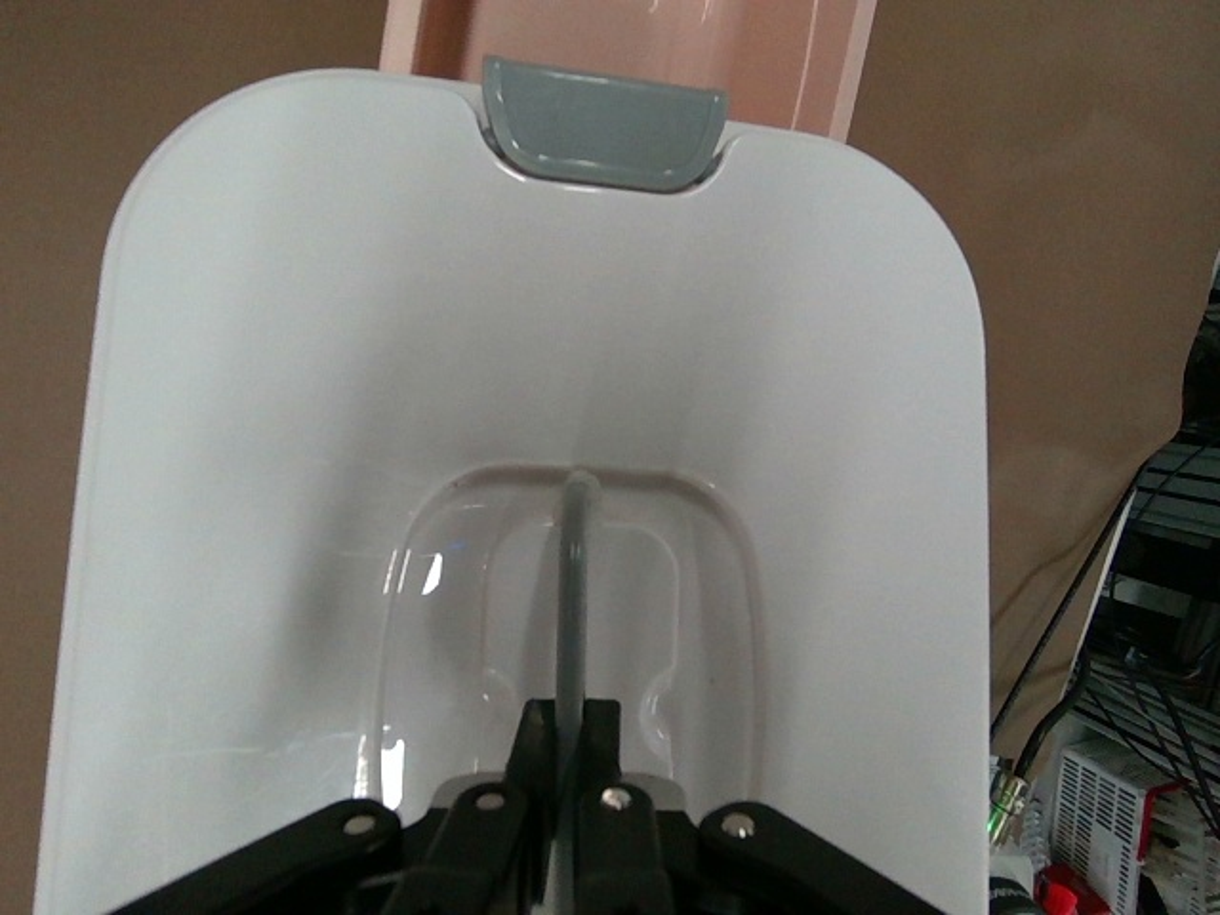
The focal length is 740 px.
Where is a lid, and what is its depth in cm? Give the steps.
Position in the image: (286, 380)
Opposite edges: (77, 492), (986, 492)
Size in the image = 986 - 77 = 909 px
Real size ≈ 20.9 cm
Distance = focal length · real size / size in the image = 740 · 20.9 / 909 = 17.0 cm
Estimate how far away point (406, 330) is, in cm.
18.0
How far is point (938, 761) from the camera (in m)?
0.190
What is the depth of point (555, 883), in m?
0.130
